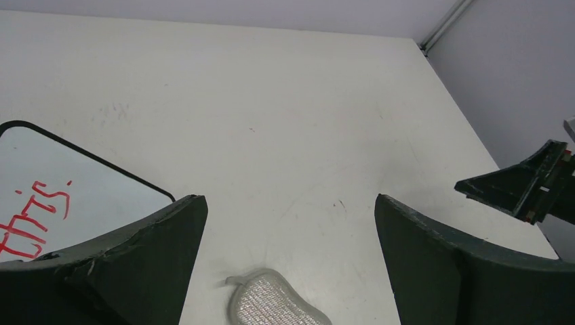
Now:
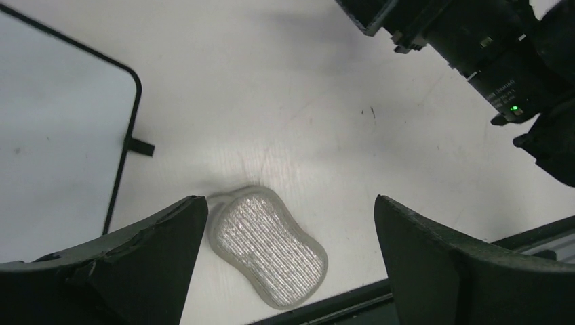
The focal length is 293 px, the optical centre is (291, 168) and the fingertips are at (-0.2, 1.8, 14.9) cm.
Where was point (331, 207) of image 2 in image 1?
[327, 281]
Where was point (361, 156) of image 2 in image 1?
[341, 238]
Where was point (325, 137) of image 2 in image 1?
[310, 226]
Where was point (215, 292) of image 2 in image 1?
out of view
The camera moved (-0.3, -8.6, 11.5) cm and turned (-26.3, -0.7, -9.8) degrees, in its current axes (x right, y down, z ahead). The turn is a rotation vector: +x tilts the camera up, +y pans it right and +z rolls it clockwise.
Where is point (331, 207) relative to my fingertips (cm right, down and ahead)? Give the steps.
Same point in image 1: (327, 281)
Lens distortion: small
Corrected for the turn = (327, 281) rotated by (26.3, 0.7, 9.8) degrees = (321, 146)
Shift in y = 146 − 207 = -61 px
Pixels from centre = 146 − 168 = -22 px
Depth = (focal length × move down − pixels from centre × move ahead) ÷ shift = (293 × (-8.6) − (-22) × 11.5) ÷ (-61) = (-2519.8 − (-253)) ÷ (-61) = -2266.8 ÷ (-61) = 37.2 cm
Right of the camera = (x − centre x) × depth ÷ focal length = (331 − 291) × 37.2 ÷ 293 = 5.1 cm
Down from the camera = (y − centre y) × depth ÷ focal length = (207 − 168) × 37.2 ÷ 293 = 5.0 cm
From the fingertips = (right, down, depth) − fingertips = (5.1, 5.0, 37.2) − (-0.2, 1.8, 14.9) = (5.3, 3.2, 22.3) cm
Between the fingers? no
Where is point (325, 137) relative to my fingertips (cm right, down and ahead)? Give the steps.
Same point in image 1: (310, 226)
Lens distortion: small
Corrected for the turn = (310, 226) rotated by (26.3, 0.7, 9.8) degrees = (315, 92)
Shift in y = 92 − 137 = -45 px
Pixels from centre = 92 − 168 = -76 px
Depth = (focal length × move down − pixels from centre × move ahead) ÷ shift = (293 × (-8.6) − (-76) × 11.5) ÷ (-45) = (-2519.8 − (-874)) ÷ (-45) = -1645.8 ÷ (-45) = 36.6 cm
Right of the camera = (x − centre x) × depth ÷ focal length = (325 − 291) × 36.6 ÷ 293 = 4.2 cm
Down from the camera = (y − centre y) × depth ÷ focal length = (137 − 168) × 36.6 ÷ 293 = -3.9 cm
From the fingertips = (right, down, depth) − fingertips = (4.2, -3.9, 36.6) − (-0.2, 1.8, 14.9) = (4.4, -5.7, 21.7) cm
Between the fingers? no
